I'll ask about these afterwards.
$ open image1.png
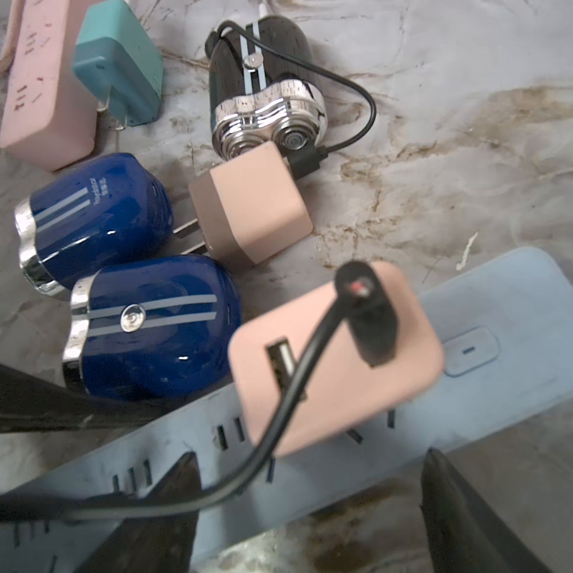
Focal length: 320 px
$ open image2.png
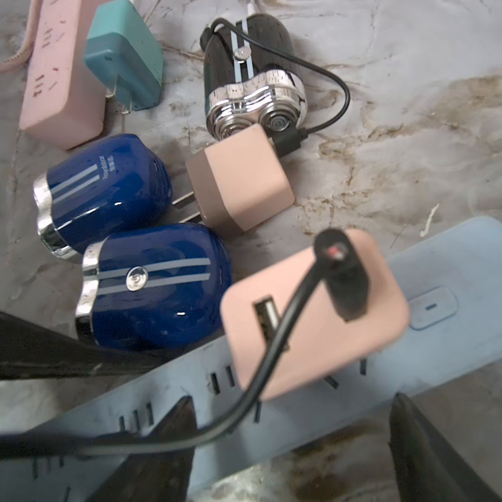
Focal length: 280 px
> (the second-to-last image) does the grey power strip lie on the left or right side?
right
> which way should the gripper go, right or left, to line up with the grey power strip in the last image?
right
